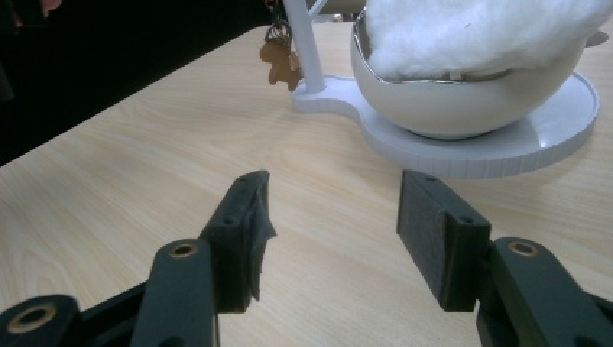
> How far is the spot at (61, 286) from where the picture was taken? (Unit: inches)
The depth is 8.7 inches.
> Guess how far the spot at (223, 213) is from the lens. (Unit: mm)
It's roughly 77 millimeters from the lens.
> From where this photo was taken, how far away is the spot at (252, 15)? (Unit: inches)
That's 49.4 inches.
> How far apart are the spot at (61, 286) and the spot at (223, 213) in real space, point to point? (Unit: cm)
Approximately 22.0 centimeters.
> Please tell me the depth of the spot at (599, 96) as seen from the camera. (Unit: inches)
I'd estimate 9.2 inches.
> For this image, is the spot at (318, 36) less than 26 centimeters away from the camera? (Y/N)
N
